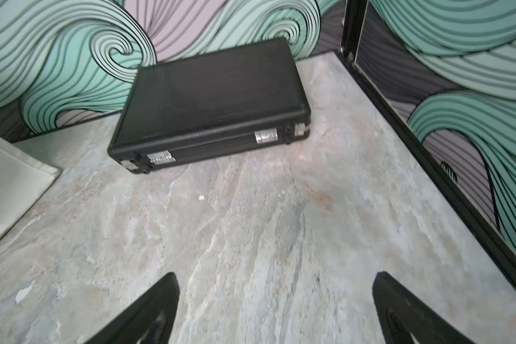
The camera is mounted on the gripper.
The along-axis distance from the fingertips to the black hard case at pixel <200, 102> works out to two hundred fifty-eight millimetres.
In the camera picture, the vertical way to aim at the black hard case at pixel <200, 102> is up.
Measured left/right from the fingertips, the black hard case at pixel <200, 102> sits one hundred fifteen millimetres to the left.
